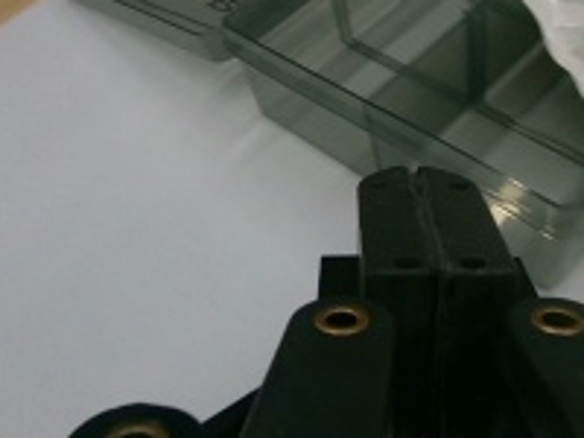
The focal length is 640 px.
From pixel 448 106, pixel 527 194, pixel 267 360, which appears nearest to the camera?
pixel 527 194

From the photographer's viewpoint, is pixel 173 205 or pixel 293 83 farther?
pixel 173 205

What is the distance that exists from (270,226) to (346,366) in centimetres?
14.1

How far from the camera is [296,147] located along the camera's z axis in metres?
0.228

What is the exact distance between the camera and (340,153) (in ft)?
0.699

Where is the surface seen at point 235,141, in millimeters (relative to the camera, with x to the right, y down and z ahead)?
(-20, -28, 237)

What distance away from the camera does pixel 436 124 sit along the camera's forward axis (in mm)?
208

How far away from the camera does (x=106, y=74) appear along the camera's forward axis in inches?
10.94

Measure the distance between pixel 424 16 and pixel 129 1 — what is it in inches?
5.08

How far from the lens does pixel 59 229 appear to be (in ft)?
0.755

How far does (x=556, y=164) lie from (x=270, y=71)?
0.314 feet

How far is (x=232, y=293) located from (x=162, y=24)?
0.440ft

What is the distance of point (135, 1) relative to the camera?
0.290 metres

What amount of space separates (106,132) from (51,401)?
108mm

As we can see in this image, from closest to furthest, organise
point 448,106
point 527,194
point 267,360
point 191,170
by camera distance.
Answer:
point 527,194 → point 267,360 → point 448,106 → point 191,170

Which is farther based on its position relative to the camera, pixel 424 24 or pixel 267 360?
pixel 424 24

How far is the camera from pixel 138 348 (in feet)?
0.633

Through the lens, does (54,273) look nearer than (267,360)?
No

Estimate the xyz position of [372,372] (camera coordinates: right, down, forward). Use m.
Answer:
(0.009, 0.017, 0.069)

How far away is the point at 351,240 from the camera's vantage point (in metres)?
0.199

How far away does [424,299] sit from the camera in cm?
8.4

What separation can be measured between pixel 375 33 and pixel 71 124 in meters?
0.125

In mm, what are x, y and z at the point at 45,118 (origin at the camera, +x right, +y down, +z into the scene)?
(-97, -40, 269)
